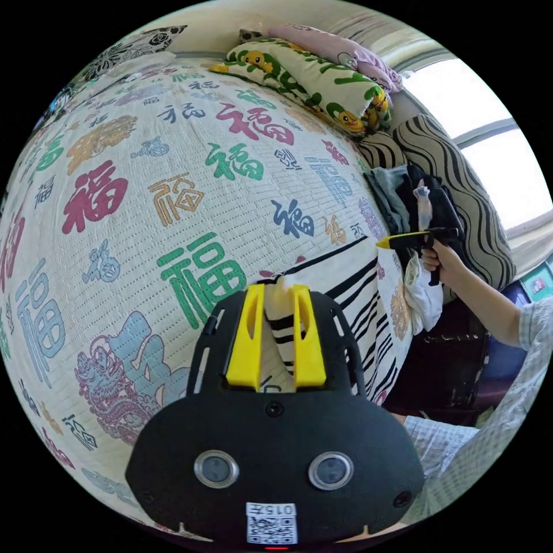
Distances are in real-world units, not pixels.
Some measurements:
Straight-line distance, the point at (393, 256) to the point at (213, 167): 542 mm.
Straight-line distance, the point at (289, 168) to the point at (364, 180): 400 mm.
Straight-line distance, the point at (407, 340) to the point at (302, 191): 550 mm.
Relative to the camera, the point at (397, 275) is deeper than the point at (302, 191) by 157 mm.
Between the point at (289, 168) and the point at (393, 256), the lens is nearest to the point at (289, 168).
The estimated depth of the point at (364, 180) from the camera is 489 mm.
